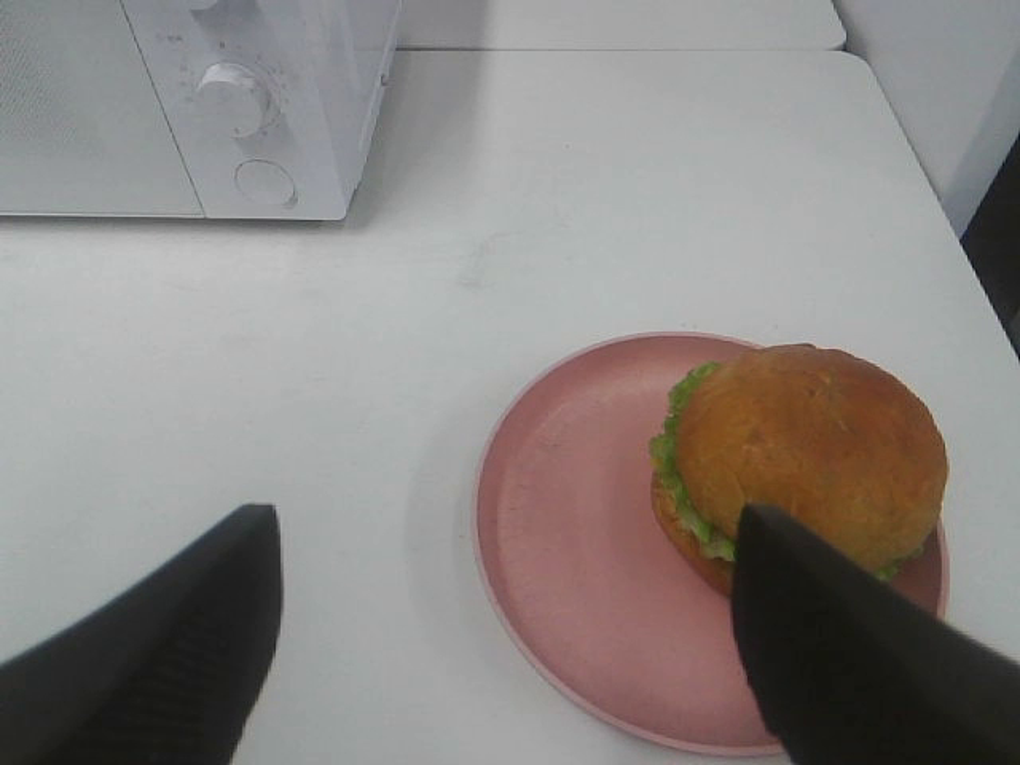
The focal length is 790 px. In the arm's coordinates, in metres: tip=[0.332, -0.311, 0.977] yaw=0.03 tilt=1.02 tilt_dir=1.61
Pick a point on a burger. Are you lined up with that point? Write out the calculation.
Burger: pixel (805, 453)
Spot straight below the gripper: below the picture
Gap right in the picture ≈ 0.112 m
Gap up in the picture ≈ 0.102 m
Picture right, in the arm's axes = (cos(yaw), sin(yaw)) = (cos(0.03), sin(0.03)) = (1.000, 0.030)
Picture up, in the arm's axes = (-sin(yaw), cos(yaw)) = (-0.030, 1.000)
Move = gap right · picture right + gap up · picture up = 0.112 · (1.000, 0.030) + 0.102 · (-0.030, 1.000) = (0.109, 0.105) m
Goal = tip + move = (0.332, -0.311) + (0.109, 0.105) = (0.441, -0.206) m
Distance to move = √(0.109² + 0.105²) = 0.151 m
Lined up (within 0.02 m)? 0.151 ≥ 0.02, so no
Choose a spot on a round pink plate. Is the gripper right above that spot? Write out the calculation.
Round pink plate: pixel (566, 541)
Spot straight below the gripper: below the picture
Gap right in the picture ≈ 0.028 m
Gap up in the picture ≈ 0.108 m
Picture right, in the arm's axes = (cos(yaw), sin(yaw)) = (cos(0.03), sin(0.03)) = (1.000, 0.030)
Picture up, in the arm's axes = (-sin(yaw), cos(yaw)) = (-0.030, 1.000)
Move = gap right · picture right + gap up · picture up = 0.028 · (1.000, 0.030) + 0.108 · (-0.030, 1.000) = (0.025, 0.109) m
Goal = tip + move = (0.332, -0.311) + (0.025, 0.109) = (0.357, -0.202) m
Distance to move = √(0.025² + 0.109²) = 0.112 m
Lined up (within 0.02 m)? 0.112 ≥ 0.02, so no
